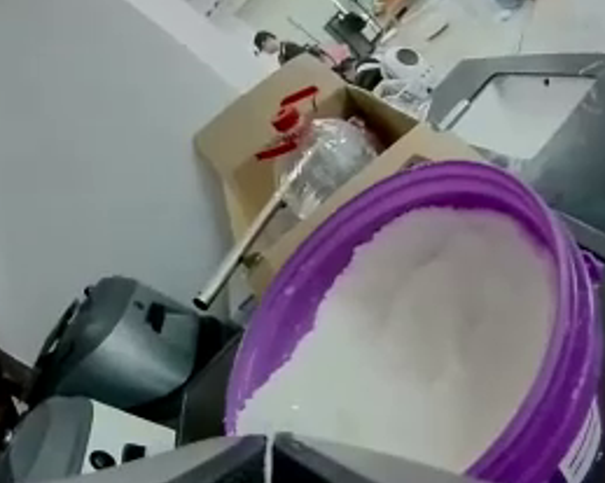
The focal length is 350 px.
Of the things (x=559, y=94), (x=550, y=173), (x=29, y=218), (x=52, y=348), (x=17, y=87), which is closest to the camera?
(x=550, y=173)

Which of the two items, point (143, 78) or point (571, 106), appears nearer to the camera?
point (571, 106)

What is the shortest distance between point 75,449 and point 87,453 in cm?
2.3

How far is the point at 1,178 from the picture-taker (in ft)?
3.742

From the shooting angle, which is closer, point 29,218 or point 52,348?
point 52,348

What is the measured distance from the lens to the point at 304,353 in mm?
195

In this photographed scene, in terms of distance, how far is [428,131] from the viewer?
0.727 m

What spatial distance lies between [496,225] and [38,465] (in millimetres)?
696

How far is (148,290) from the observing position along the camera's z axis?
4.104 ft

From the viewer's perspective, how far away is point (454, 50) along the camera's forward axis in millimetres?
3614

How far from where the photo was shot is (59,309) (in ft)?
4.601

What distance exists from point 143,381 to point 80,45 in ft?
4.027

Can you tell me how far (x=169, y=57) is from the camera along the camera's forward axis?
3.940 ft

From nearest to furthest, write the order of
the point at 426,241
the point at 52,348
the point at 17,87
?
the point at 426,241 → the point at 52,348 → the point at 17,87

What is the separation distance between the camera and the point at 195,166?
136.7 cm

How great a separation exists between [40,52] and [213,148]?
772mm

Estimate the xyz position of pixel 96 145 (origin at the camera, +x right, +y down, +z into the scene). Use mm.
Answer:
(-791, -384, 1226)

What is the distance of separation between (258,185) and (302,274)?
40.88 inches

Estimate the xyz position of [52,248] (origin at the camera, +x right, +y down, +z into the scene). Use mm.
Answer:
(-1068, 18, 1305)

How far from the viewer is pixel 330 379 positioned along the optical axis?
171mm

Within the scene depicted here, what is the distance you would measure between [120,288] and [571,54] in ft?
5.206

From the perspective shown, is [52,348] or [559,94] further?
[52,348]

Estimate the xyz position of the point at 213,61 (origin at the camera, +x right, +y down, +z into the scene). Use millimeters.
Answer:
(-344, -725, 1313)
